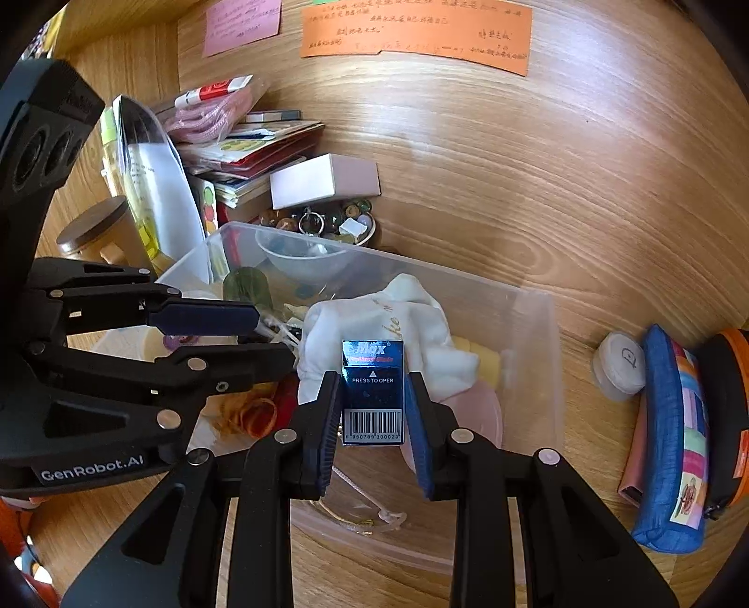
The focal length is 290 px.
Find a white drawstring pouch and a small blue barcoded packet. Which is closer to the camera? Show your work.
White drawstring pouch: at (404, 313), depth ≈ 14.7 cm
Small blue barcoded packet: at (373, 364), depth ≈ 12.2 cm
Depths: 12.2 < 14.7
Closer to the camera: small blue barcoded packet
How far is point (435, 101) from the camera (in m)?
0.18
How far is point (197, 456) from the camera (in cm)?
6.2
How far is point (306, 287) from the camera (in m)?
0.24
